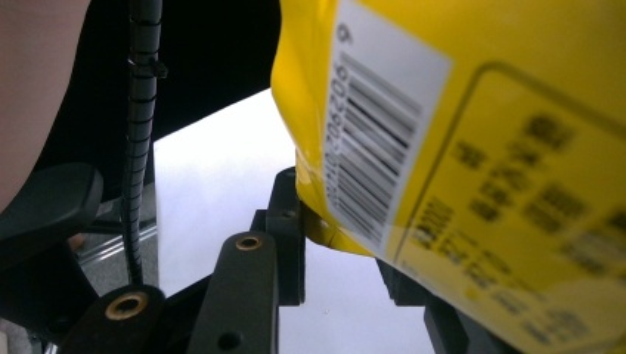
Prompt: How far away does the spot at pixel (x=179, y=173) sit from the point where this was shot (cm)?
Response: 33.5 centimeters

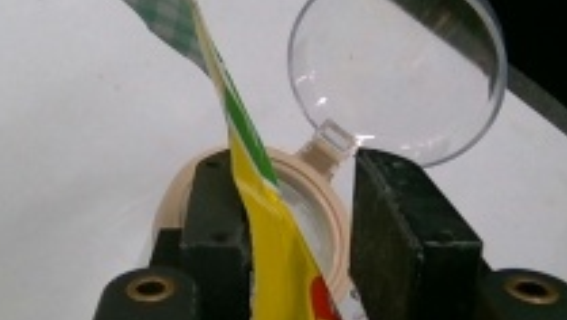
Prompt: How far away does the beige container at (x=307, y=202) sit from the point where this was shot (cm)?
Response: 25.0 centimeters

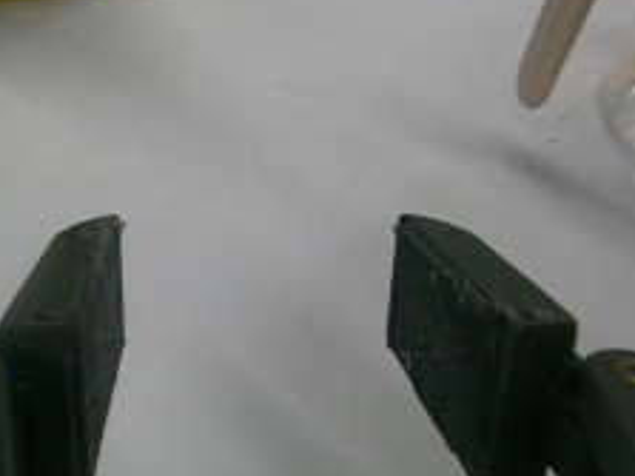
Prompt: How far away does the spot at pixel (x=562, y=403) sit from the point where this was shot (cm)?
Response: 7.6 centimeters

